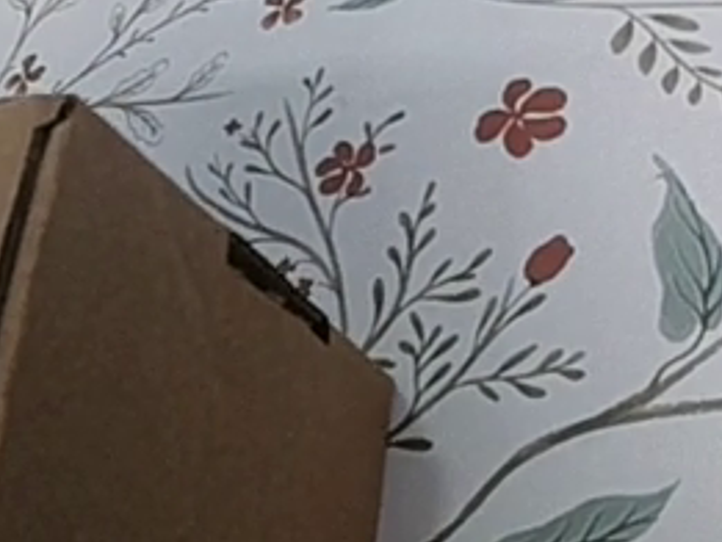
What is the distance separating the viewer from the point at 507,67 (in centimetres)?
17.6

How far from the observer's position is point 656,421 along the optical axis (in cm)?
13.8

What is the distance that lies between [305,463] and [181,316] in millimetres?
37

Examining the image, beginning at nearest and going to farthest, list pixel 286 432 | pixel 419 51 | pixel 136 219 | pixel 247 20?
pixel 136 219 → pixel 286 432 → pixel 419 51 → pixel 247 20

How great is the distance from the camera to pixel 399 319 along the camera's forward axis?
6.48 inches

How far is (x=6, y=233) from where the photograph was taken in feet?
0.253

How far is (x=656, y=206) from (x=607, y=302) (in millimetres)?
19

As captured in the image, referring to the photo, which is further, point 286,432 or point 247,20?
point 247,20

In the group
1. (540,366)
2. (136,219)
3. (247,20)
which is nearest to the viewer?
(136,219)

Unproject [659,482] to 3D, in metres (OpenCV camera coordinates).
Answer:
(0.045, 0.030, 0.134)

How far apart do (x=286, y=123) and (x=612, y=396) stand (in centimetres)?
9.0

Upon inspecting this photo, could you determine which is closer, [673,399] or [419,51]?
[673,399]

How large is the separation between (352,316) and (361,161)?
0.032 metres

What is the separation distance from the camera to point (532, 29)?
17.7cm

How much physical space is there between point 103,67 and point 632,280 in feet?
0.478

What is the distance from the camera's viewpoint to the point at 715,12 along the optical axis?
161mm

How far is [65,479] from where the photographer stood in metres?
0.079

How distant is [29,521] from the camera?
2.90 inches

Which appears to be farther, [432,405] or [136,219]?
[432,405]

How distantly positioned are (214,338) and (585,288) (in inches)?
2.82

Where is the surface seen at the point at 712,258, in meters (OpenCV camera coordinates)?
(0.056, -0.003, 0.144)

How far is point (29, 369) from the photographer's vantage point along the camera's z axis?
7.5 cm

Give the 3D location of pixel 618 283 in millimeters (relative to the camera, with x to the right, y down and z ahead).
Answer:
(42, 1, 150)
